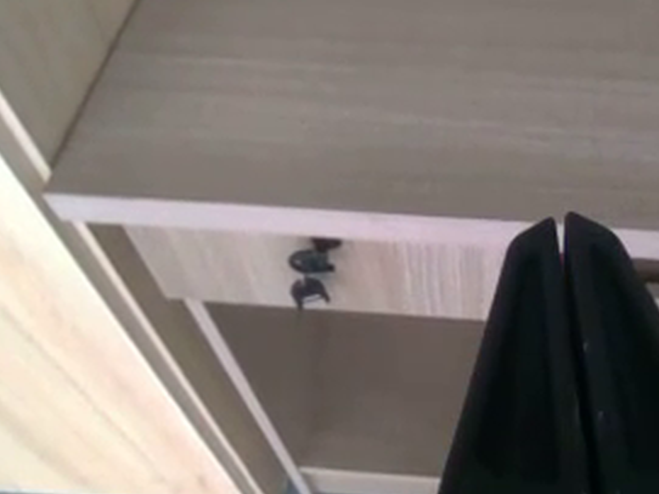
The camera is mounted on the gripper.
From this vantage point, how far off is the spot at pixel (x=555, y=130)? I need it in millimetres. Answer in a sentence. The z-distance from the camera to the spot at pixel (x=555, y=130) is 527 millimetres.
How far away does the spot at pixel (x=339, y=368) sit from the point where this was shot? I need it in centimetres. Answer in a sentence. Along the camera's viewing axis, the spot at pixel (x=339, y=368) is 113.4 centimetres out.
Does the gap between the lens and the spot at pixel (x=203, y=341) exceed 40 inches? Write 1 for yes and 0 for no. 0
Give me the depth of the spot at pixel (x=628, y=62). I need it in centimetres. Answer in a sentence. The distance from the camera to the spot at pixel (x=628, y=62) is 55.7 centimetres.
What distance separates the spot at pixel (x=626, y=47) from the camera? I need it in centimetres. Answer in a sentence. Measured from the camera, the spot at pixel (x=626, y=47) is 56.7 centimetres away.
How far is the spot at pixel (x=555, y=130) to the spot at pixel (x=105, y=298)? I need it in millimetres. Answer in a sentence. The estimated distance from the spot at pixel (x=105, y=298) to the spot at pixel (x=555, y=130) is 376 millimetres.
